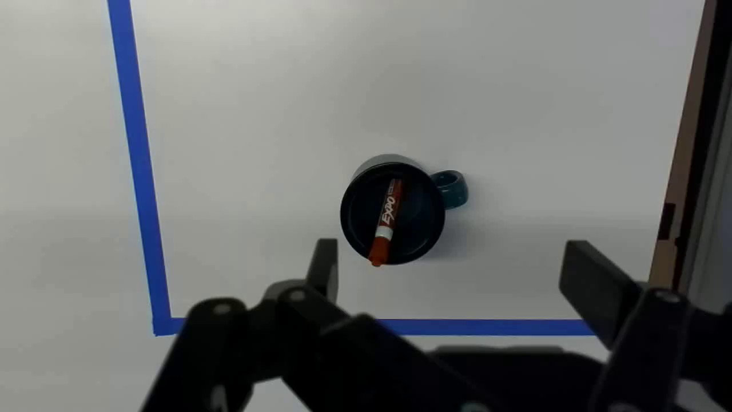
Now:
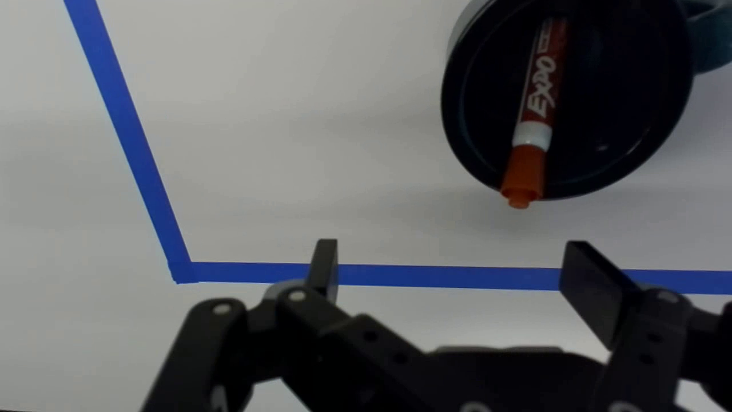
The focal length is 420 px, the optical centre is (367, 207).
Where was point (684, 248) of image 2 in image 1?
[488, 305]
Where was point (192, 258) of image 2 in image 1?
[172, 315]
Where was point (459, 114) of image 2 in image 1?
[348, 221]
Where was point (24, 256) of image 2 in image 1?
[33, 314]
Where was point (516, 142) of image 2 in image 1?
[376, 235]
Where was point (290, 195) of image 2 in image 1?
[251, 268]
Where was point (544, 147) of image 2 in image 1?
[389, 239]
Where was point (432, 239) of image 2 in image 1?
[342, 299]
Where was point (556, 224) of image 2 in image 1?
[415, 289]
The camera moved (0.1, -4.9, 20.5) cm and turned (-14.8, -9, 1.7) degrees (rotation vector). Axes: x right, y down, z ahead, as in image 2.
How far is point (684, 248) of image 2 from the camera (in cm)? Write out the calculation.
Same point in image 1: (488, 305)
Lens distortion: small
Corrected for the turn = (488, 305) rotated by (14.8, 9, -1.7) degrees = (561, 192)
Shift in x = 561 − 684 = -123 px
Pixels from centre = 561 − 367 = 194 px
Depth = (focal length × move right − pixels from centre × move ahead) / shift = (420 × 0.1 − 194 × 20.5) / (-123) = (42 − 3977) / (-123) = -3935 / (-123) = 32.0 cm
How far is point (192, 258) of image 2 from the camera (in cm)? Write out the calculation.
Same point in image 1: (172, 315)
Lens distortion: small
Corrected for the turn = (172, 315) rotated by (14.8, 9, -1.7) degrees = (254, 205)
Shift in x = 254 − 192 = 62 px
Pixels from centre = 254 − 367 = -113 px
Depth = (focal length × move right − pixels from centre × move ahead) / shift = (420 × 0.1 − (-113) × 20.5) / 62 = (42 − (-2316.5)) / 62 = 2358.5 / 62 = 38.0 cm
